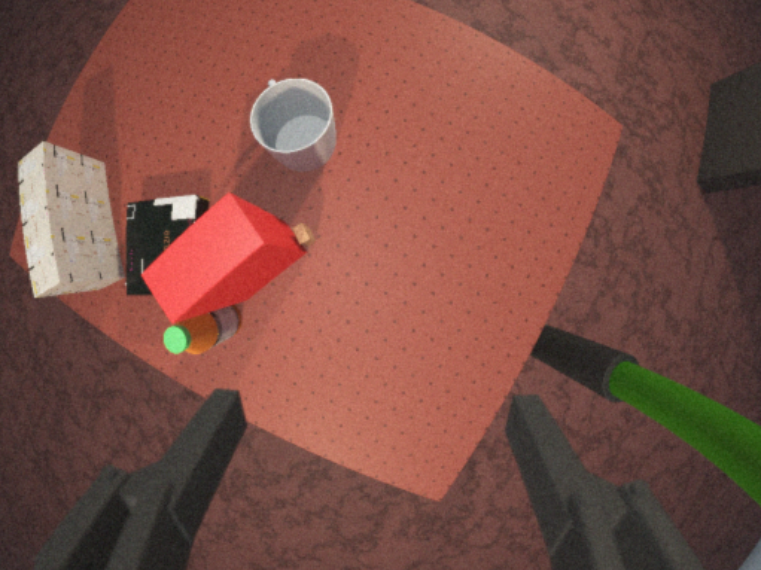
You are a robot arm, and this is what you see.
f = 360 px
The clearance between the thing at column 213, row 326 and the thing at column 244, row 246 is 0.7 inches.
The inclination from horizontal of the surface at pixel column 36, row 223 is 0°.
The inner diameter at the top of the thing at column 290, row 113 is 3.8 inches.
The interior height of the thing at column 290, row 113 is 4.2 inches.
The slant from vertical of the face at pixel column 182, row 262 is 90°.
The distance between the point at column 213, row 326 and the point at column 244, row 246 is 6.7 inches.
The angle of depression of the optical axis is 86°.
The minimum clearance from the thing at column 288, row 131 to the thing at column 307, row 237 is 3.1 inches.
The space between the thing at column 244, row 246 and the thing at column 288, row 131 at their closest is 2.8 inches.
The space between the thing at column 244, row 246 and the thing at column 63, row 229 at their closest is 7.6 inches.
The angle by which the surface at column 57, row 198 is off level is 90°.
